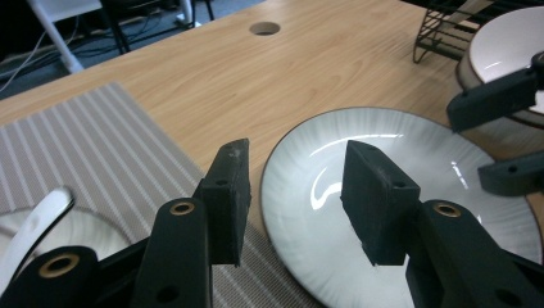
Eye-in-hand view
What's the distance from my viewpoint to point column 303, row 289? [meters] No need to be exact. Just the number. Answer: 0.15
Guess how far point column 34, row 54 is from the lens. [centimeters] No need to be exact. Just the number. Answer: 157
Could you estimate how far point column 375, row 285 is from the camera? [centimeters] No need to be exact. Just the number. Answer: 17
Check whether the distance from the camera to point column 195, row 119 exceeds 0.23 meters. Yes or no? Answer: Yes.
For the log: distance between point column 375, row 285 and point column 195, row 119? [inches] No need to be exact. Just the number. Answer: 9
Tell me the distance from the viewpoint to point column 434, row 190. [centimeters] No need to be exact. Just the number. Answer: 23
